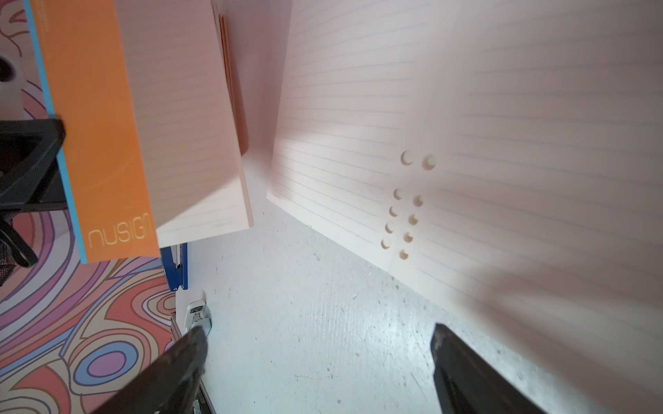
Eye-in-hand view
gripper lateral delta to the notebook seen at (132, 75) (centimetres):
left by 14.1
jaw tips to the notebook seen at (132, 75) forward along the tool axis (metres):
0.128
